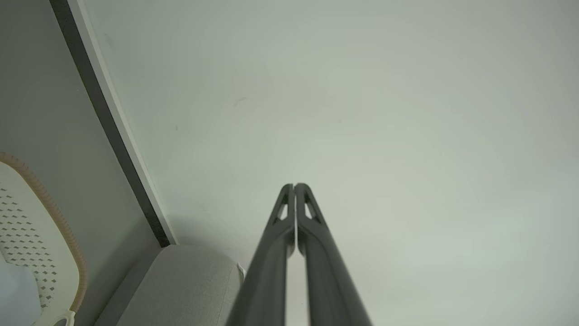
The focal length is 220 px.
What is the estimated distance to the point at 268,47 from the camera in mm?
464

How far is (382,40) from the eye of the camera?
1.482ft

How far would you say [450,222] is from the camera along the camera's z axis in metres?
0.73

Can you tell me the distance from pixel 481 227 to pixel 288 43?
33.43 inches

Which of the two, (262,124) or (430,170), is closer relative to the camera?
(262,124)

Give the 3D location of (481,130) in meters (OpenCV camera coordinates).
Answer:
(0.490, -0.109, 0.552)

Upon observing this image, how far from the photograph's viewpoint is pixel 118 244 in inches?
24.69

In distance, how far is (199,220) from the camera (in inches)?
29.85

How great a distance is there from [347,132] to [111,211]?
26.83 inches

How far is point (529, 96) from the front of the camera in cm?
50.0

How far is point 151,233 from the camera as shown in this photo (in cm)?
77.4

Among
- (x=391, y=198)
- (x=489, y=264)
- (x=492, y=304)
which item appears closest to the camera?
(x=391, y=198)

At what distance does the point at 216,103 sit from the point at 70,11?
34.1 centimetres

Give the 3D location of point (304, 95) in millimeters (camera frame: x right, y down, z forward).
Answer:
(33, -183, 518)

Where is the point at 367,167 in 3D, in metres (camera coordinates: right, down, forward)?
(0.220, -0.015, 0.625)

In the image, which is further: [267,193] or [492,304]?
[492,304]

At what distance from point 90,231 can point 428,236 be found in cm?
102.0

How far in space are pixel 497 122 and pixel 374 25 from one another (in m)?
0.41

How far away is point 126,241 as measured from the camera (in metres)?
0.66

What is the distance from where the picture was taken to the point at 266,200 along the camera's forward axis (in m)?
0.70

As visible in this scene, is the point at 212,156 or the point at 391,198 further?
the point at 391,198

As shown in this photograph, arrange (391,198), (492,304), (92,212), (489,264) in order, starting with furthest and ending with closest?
(492,304)
(489,264)
(391,198)
(92,212)

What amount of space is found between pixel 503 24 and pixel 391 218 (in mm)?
558
